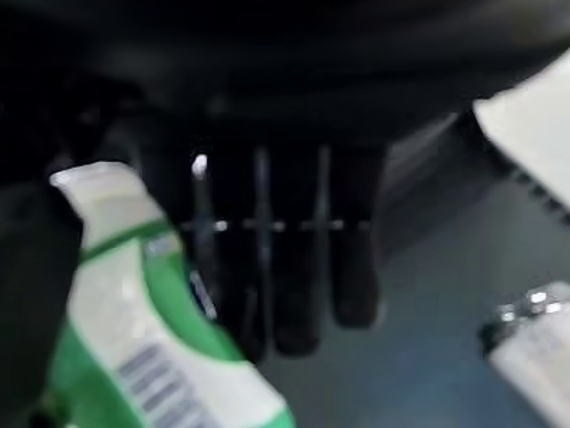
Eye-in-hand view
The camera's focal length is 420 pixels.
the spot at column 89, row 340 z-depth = 79 millimetres
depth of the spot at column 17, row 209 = 64 millimetres
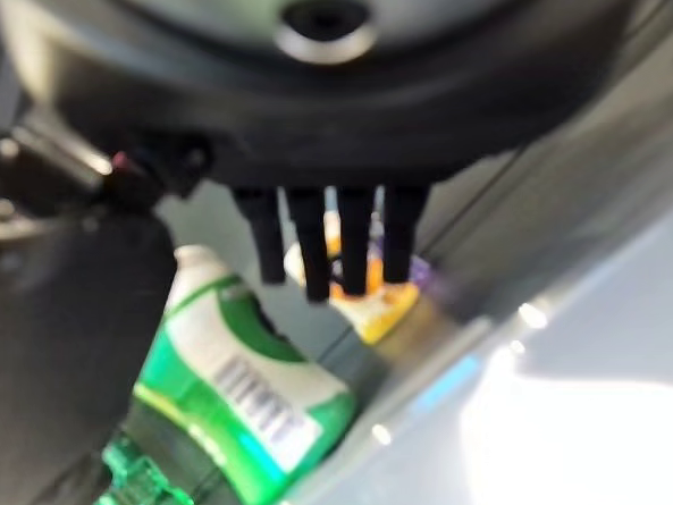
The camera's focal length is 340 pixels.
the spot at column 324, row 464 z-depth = 100 millimetres
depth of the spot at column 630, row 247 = 62 millimetres
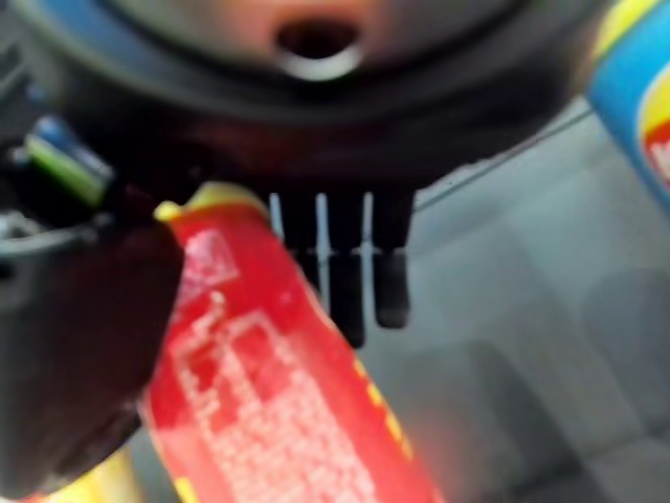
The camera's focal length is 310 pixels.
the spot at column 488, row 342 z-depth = 234 millimetres
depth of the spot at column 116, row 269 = 62 millimetres
